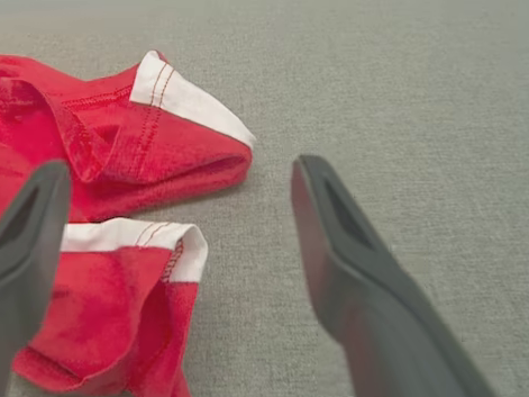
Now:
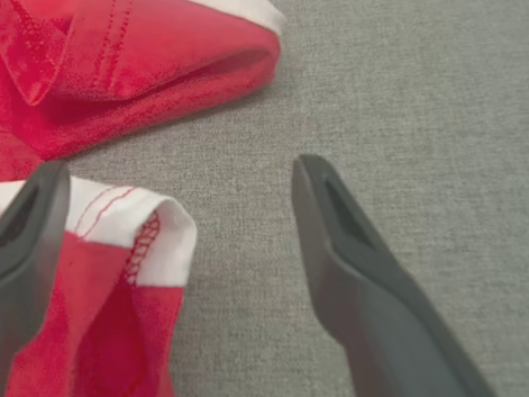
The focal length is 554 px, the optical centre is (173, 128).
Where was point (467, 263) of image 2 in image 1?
hidden
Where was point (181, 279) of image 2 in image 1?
[197, 279]
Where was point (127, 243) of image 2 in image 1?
[171, 249]
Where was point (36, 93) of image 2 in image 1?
[89, 174]
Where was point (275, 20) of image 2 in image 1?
[250, 140]
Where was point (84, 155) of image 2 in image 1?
[112, 222]
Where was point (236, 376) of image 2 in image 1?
[221, 364]
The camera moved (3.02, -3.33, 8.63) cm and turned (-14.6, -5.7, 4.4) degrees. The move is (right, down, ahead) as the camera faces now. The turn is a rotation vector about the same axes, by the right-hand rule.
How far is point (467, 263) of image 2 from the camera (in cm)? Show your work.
Same point in image 1: hidden, so can't triangulate
Estimated depth ≈ 15.0 cm
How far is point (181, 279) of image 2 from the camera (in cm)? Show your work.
Same point in image 1: (197, 279)
Lens distortion: small
Without the rotation = (197, 279) rotated by (14.6, 5.7, -4.4) degrees = (257, 131)
Shift in y = 131 − 279 = -148 px
Pixels from centre = 131 − 128 = 3 px
Depth = (focal length × move down − pixels from centre × move ahead) ÷ shift = (554 × (-3.33) − 3 × 8.63) ÷ (-148) = (-1844.82 − 25.89) ÷ (-148) = -1870.71 ÷ (-148) = 12.6 cm
